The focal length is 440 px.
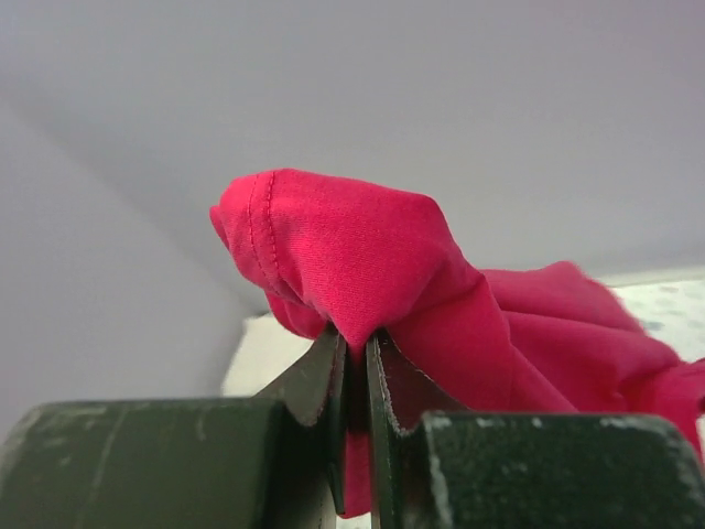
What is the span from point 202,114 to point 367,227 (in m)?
0.61

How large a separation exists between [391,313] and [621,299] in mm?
663

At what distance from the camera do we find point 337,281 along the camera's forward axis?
0.397ft

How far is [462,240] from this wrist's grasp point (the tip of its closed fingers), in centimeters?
60.4

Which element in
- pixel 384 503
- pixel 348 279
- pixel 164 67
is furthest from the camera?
pixel 164 67

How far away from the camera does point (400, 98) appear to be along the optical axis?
537 millimetres

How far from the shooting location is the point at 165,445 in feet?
0.10

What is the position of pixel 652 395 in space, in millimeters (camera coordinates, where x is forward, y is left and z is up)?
(200, -136, -58)

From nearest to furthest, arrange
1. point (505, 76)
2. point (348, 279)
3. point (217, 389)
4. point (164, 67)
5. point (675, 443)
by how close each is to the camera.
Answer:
point (675, 443), point (348, 279), point (505, 76), point (164, 67), point (217, 389)

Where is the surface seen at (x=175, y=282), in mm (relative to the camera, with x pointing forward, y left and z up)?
(980, 421, -26)

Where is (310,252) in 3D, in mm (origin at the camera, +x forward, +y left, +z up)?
(124, 15, 5)

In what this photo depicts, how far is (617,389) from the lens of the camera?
20.0 cm

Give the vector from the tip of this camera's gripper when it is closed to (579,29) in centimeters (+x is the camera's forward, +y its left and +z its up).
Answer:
(27.6, -21.9, 25.9)

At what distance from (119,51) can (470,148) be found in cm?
49.7

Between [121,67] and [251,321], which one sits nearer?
[121,67]

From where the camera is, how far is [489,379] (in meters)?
0.15

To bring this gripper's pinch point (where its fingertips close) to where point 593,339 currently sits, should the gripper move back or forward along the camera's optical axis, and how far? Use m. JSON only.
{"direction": "forward", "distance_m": 0.043}

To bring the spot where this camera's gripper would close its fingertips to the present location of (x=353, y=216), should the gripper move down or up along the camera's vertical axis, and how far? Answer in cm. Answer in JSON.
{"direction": "up", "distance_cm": 3.3}

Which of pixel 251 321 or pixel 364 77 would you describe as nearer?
pixel 364 77

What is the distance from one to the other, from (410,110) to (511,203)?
20.7 cm

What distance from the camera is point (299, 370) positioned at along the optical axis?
92mm

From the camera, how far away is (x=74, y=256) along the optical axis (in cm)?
80.9

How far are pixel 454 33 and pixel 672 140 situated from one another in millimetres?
283

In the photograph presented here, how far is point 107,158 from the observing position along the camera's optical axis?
2.572ft

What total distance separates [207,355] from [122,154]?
0.48 m

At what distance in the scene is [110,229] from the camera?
872 mm

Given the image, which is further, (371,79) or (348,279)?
(371,79)
